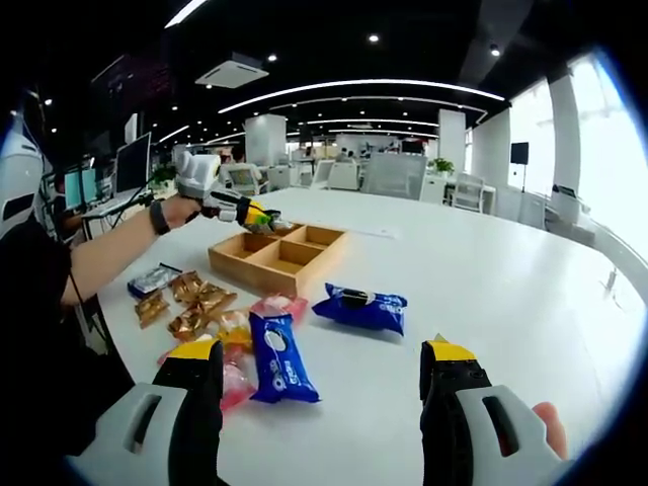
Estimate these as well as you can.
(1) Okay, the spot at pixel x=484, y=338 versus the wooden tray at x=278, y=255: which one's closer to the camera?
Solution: The spot at pixel x=484, y=338
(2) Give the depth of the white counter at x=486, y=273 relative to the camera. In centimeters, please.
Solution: 35.5cm
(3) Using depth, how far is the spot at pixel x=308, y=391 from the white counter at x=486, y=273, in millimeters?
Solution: 423mm
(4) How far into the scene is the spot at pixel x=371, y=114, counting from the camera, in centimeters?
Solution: 500.7cm
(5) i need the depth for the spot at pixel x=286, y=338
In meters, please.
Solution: 0.195m
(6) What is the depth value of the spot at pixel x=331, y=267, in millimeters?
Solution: 395mm
